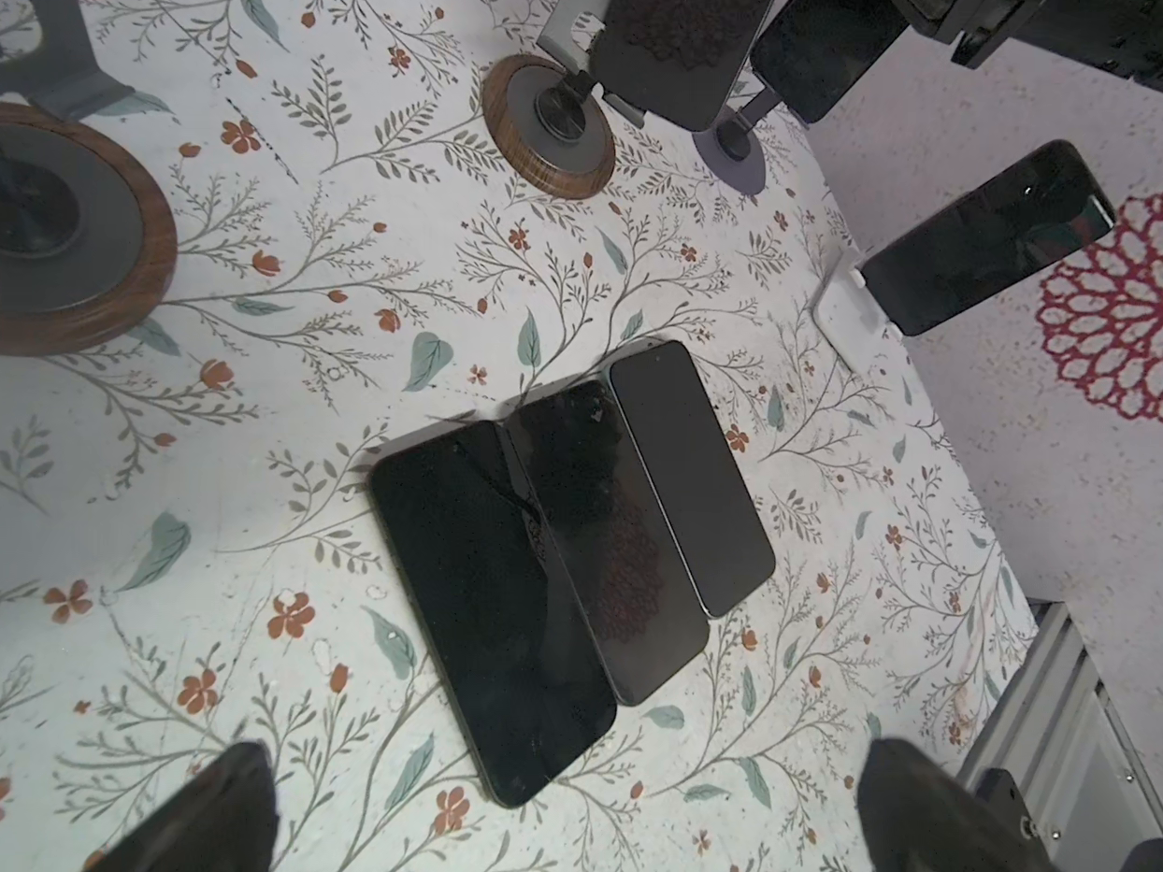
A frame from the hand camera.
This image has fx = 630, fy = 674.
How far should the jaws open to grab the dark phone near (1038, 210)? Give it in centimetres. approx. 7 cm
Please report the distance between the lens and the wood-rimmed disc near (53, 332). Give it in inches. approx. 9 in
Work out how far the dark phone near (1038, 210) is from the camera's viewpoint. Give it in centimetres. approx. 42 cm
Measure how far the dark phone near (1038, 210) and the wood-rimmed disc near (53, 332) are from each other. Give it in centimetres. approx. 54 cm
